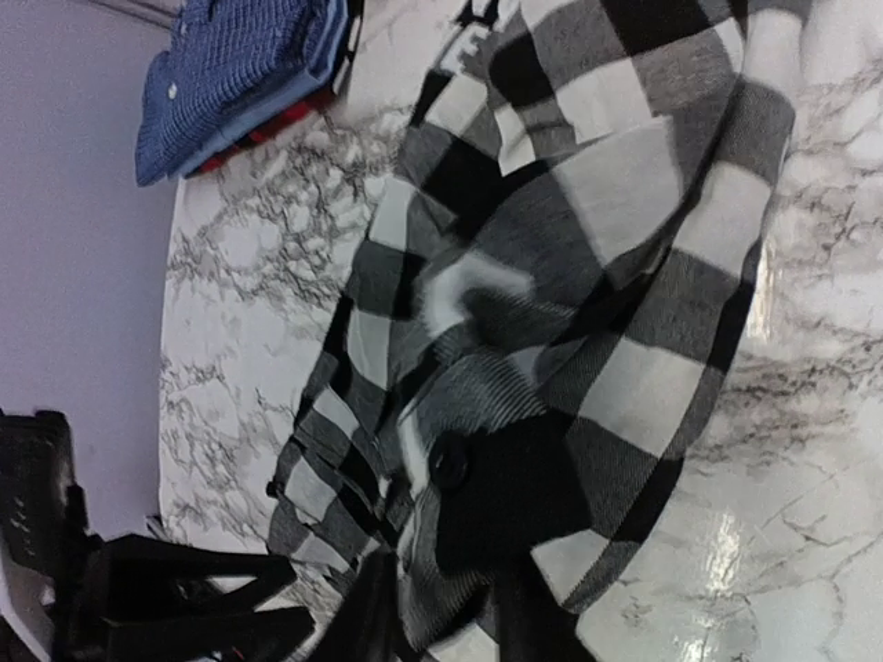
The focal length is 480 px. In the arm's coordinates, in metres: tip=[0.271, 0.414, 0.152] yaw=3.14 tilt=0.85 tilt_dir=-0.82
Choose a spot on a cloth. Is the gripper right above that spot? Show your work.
Cloth: at (538, 324)
Where the gripper would land: (591, 484)
Offset right in the picture ~ -0.018 m
Offset up in the picture ~ 0.064 m
Picture right, in the arm's axes = (cos(yaw), sin(yaw)) = (cos(3.14), sin(3.14)) = (-1.000, 0.002)
Picture up, in the arm's axes = (-sin(yaw), cos(yaw)) = (-0.002, -1.000)
Move = offset right * picture right + offset up * picture up = -0.018 * (-1.000, 0.002) + 0.064 * (-0.002, -1.000) = (0.018, -0.064) m
New position = tip + move = (0.271, 0.414) + (0.018, -0.064) = (0.289, 0.350) m
Length of the move = sqrt(0.018**2 + (-0.064)**2) = 0.066 m
Lined up (within 0.02 m)? 0.066 >= 0.02, so no
